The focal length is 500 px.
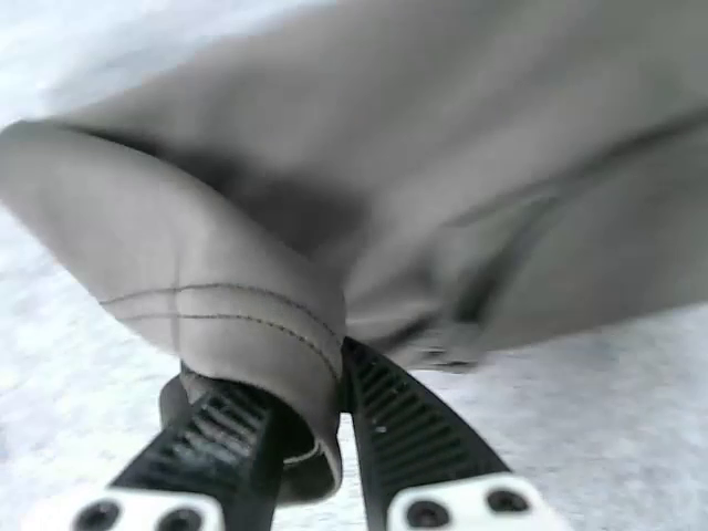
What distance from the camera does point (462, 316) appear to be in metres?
0.196

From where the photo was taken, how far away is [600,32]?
0.503 feet

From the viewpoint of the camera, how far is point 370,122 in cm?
16.5

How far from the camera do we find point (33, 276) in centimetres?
20.2

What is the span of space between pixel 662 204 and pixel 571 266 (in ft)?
0.119

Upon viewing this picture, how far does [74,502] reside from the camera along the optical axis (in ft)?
0.241

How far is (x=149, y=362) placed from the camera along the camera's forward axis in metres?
0.221

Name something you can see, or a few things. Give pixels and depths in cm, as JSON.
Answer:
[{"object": "olive shirt", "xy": [466, 154], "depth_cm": 17.1}, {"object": "grey desk", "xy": [620, 387], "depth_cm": 22.5}]

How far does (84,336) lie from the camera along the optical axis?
0.215 meters

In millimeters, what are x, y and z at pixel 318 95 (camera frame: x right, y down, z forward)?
(-8, -53, 161)

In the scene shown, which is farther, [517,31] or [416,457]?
[517,31]

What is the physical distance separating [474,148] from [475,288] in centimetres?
5.3

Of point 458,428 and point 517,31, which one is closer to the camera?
point 458,428

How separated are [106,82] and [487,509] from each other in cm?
16.7

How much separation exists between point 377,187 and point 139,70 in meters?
0.087

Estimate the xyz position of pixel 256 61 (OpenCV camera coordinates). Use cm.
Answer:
(-2.7, -6.2, 15.6)

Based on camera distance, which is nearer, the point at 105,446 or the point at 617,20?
the point at 617,20

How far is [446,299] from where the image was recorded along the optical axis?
0.193 metres
